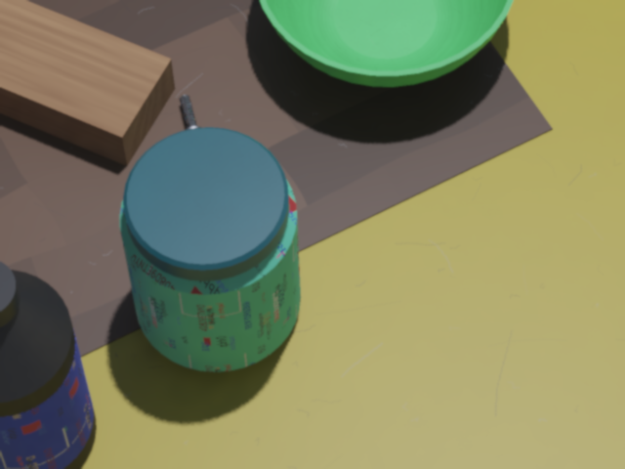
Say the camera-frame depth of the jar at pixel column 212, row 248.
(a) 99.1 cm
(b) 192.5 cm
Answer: a
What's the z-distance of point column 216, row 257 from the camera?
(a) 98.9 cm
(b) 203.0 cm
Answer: a
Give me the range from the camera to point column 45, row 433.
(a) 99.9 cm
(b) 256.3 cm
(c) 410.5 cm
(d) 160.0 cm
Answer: a
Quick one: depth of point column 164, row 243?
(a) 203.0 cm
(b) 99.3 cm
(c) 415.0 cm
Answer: b
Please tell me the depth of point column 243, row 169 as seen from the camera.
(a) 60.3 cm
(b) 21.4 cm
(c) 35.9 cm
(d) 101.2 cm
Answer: d
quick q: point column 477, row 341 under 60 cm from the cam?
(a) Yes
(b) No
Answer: b
